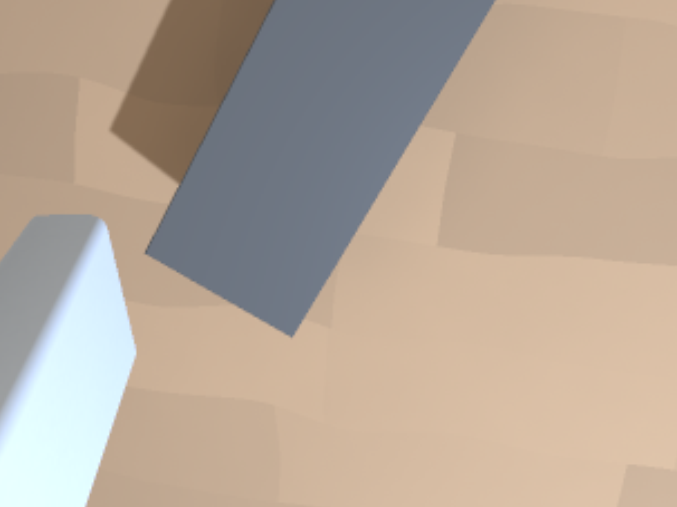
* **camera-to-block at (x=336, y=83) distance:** 19.9 cm.
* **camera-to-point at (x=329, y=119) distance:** 20.2 cm.
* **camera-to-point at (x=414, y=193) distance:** 26.5 cm.
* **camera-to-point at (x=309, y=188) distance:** 20.9 cm.
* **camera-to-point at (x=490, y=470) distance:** 29.6 cm.
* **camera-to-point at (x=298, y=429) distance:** 30.2 cm.
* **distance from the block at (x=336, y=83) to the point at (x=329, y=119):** 1.0 cm.
